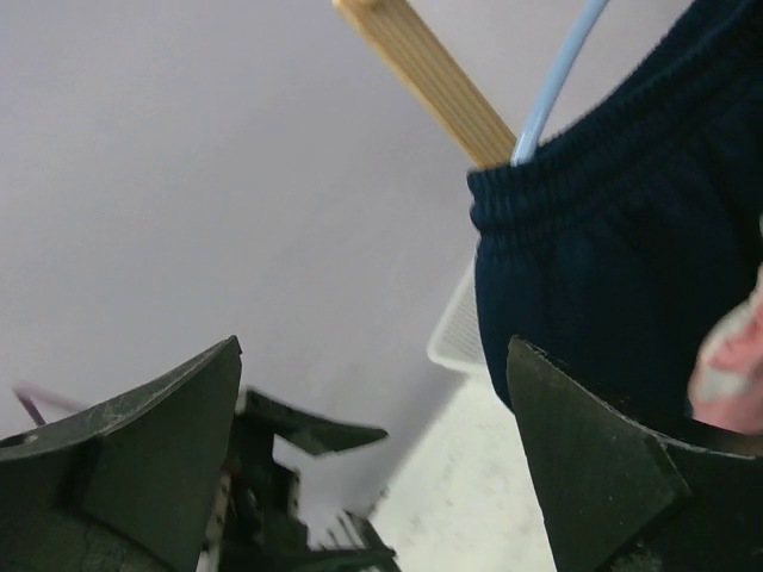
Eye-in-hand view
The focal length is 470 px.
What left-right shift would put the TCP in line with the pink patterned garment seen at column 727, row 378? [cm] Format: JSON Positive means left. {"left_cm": -12.9}
